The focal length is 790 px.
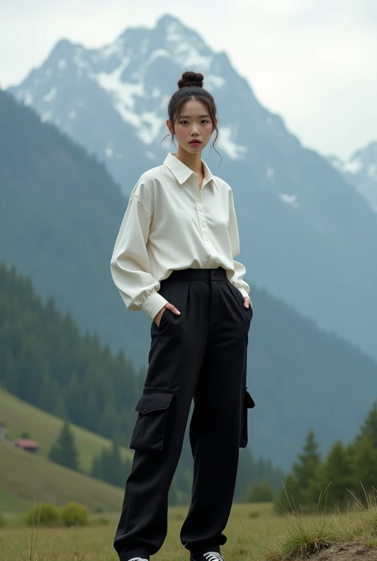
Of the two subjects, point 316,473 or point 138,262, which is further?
point 316,473

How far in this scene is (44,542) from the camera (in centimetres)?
1281

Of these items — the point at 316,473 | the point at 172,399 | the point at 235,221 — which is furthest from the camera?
the point at 316,473

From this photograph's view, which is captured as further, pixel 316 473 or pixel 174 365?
pixel 316 473

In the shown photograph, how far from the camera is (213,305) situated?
4.83 meters

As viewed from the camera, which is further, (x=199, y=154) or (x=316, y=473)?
(x=316, y=473)

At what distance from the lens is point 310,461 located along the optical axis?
141 ft

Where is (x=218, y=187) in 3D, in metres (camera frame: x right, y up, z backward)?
(0.20, 0.63, -5.34)

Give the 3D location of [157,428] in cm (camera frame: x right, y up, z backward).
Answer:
(-18, -86, -455)

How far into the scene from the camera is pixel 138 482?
468 centimetres

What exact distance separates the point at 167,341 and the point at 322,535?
5.15ft

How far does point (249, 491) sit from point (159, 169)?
205ft

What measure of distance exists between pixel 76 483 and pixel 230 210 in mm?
78309

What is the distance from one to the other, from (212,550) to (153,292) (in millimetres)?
1674

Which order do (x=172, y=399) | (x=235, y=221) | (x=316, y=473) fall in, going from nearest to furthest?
(x=172, y=399)
(x=235, y=221)
(x=316, y=473)

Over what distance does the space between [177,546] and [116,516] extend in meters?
46.7

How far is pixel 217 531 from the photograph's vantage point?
4.94 metres

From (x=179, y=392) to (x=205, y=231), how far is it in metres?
1.03

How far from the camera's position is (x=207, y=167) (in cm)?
524

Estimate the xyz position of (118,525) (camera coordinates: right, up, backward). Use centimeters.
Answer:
(-42, -149, -477)

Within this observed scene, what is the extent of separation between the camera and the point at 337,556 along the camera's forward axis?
455cm

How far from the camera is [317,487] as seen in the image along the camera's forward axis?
33513 mm

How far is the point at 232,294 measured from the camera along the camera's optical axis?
4.94 m
